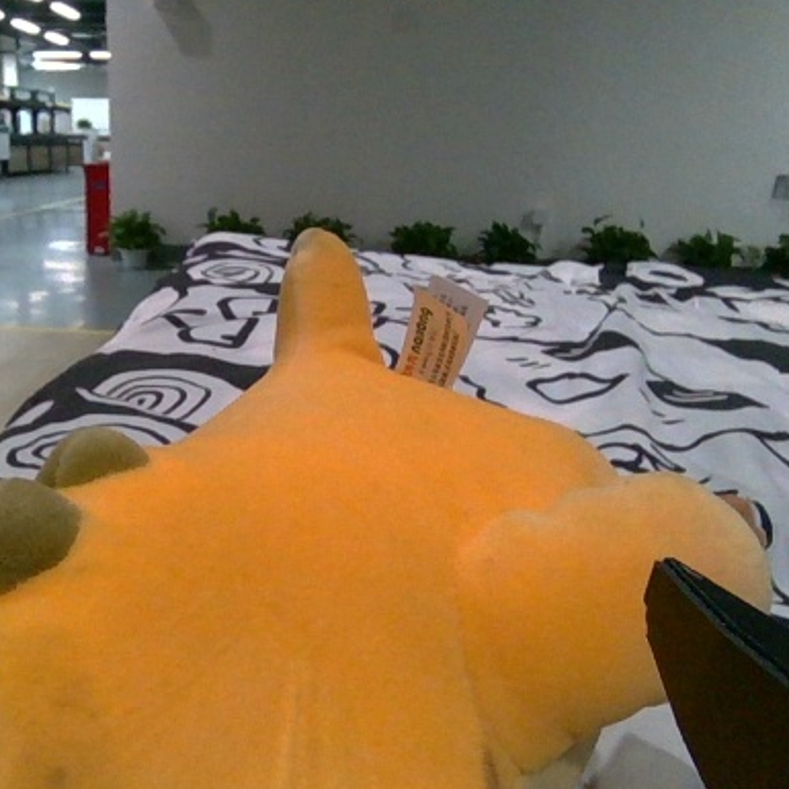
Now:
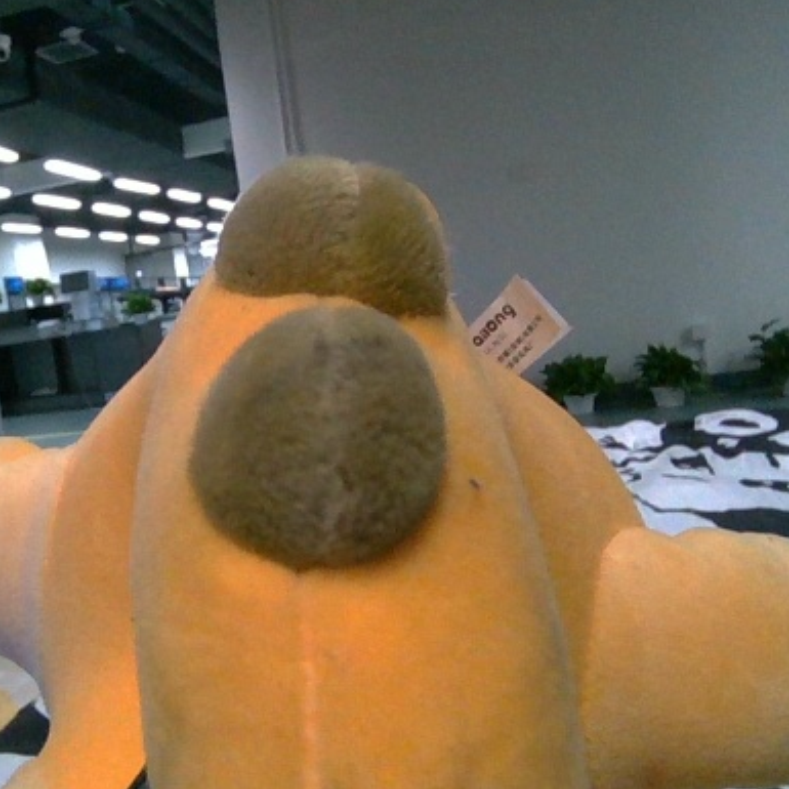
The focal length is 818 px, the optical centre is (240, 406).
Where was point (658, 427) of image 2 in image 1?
[595, 268]
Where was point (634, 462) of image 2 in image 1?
[591, 290]
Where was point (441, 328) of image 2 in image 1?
moved
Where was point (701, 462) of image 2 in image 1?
[659, 298]
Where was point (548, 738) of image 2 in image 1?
on the gripper
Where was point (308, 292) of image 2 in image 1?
out of view
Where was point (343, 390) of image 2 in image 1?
out of view
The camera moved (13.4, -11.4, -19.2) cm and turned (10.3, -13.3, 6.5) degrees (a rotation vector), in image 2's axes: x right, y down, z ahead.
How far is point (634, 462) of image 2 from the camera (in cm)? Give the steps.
Match in image 1: (591, 290)
Lens distortion: small
Without the rotation = (591, 290) rotated by (-10.3, 13.3, -6.5) degrees = (828, 377)
Shift in x = 828 - 634 = 194 px
Pixels from centre = 828 - 240 = 588 px
Depth = (focal length * move right - pixels from centre * move ahead) / shift = (818 * 13.4 - 588 * (-19.2)) / 194 = (10961.2 - (-11289.6)) / 194 = 22250.8 / 194 = 114.7 cm
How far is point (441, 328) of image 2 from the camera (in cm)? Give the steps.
Match in image 1: it moved, so can't triangulate
Depth ≈ 8.8 cm
